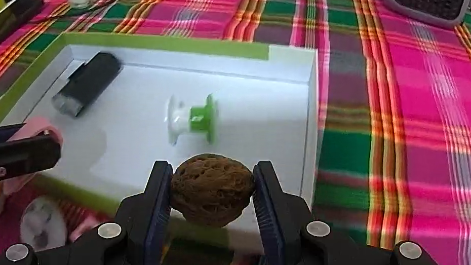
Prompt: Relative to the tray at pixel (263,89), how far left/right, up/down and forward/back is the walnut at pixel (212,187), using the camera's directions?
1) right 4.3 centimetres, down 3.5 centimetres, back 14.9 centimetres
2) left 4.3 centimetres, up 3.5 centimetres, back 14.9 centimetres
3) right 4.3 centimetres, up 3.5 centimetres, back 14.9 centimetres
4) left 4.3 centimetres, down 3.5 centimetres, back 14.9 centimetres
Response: 4

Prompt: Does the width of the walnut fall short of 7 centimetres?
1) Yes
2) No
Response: 1

